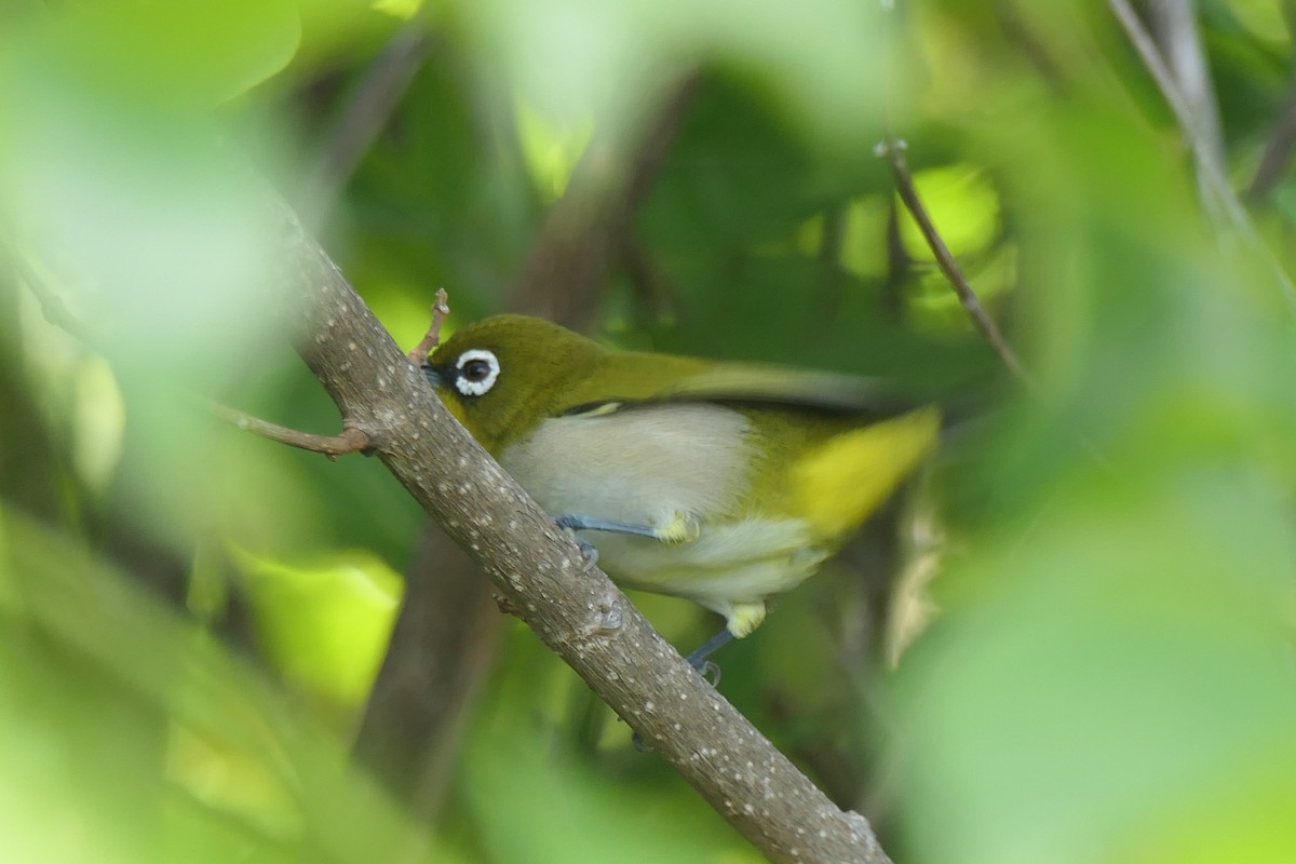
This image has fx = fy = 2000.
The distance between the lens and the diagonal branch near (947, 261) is 406 millimetres.
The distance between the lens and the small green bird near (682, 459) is 437 millimetres.
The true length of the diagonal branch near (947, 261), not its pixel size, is 58 millimetres.
